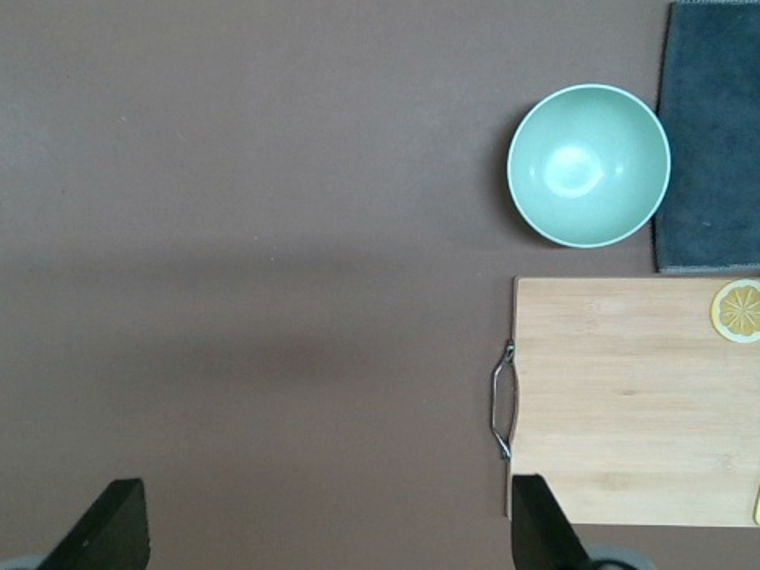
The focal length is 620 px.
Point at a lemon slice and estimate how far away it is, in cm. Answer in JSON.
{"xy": [743, 313], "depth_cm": 55.5}
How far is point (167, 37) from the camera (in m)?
0.56
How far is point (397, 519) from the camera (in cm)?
60.6
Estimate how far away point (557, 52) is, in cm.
55.0
